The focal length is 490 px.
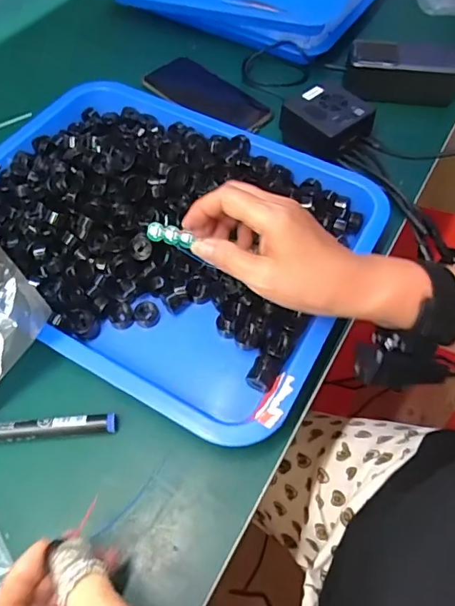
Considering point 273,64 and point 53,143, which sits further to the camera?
point 273,64

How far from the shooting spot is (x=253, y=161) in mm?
511

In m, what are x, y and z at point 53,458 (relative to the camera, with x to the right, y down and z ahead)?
(-0.131, 0.116, 0.381)

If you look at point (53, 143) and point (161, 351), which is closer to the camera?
point (161, 351)

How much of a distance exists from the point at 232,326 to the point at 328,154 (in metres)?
0.245

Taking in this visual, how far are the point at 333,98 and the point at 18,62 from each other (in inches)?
17.53

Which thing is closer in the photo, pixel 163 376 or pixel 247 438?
pixel 247 438

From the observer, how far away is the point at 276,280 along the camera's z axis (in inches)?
13.36

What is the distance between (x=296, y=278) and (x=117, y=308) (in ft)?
0.569

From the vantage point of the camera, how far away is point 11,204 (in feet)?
1.519

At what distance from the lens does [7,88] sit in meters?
0.678

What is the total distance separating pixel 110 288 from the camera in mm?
436

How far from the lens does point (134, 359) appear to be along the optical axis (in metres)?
0.426

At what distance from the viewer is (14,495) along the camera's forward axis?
0.366m

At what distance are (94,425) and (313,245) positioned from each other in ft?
0.693

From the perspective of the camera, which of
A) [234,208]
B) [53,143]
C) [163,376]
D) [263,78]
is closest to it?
[234,208]

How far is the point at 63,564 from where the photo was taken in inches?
11.21

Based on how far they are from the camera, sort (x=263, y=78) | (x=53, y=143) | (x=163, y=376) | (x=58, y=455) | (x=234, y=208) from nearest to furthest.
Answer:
(x=234, y=208) → (x=58, y=455) → (x=163, y=376) → (x=53, y=143) → (x=263, y=78)

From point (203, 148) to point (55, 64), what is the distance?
34.8 cm

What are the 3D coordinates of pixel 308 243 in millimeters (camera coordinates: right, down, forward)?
(55, -41, 337)

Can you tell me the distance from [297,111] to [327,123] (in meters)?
0.035

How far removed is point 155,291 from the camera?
0.437 meters

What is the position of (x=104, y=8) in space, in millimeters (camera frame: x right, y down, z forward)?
(-169, -406, 654)
